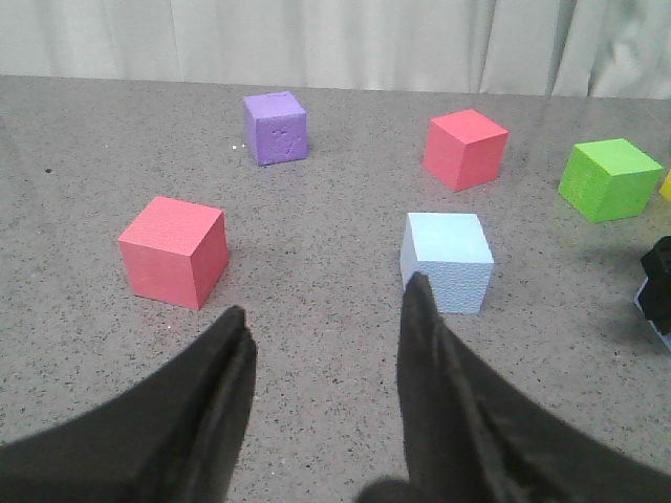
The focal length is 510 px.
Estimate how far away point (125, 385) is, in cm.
36.7
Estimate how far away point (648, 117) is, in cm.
73.0
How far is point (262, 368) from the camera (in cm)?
38.1
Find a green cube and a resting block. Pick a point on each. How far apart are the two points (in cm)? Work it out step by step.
Green cube: pixel (609, 180), depth: about 50.0 cm
Resting block: pixel (464, 140), depth: about 53.4 cm
Gap in the image plane: about 13.8 cm
Depth gap = 53.4 - 50.0 = 3.4 cm
Straight-line distance = sqrt(gap in the image plane^2 + depth gap^2) = sqrt(13.8^2 + 3.4^2) = 14.2 cm
